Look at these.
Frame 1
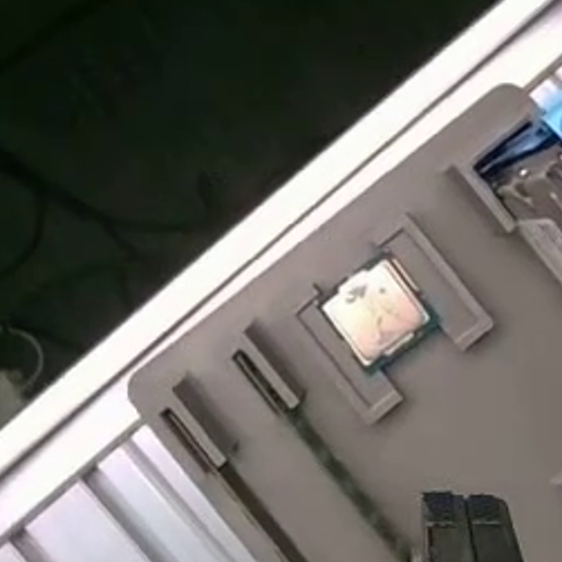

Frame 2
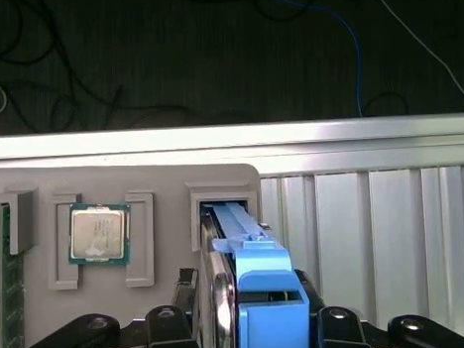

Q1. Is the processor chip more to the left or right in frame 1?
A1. Right

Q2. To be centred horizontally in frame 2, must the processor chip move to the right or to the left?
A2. Right

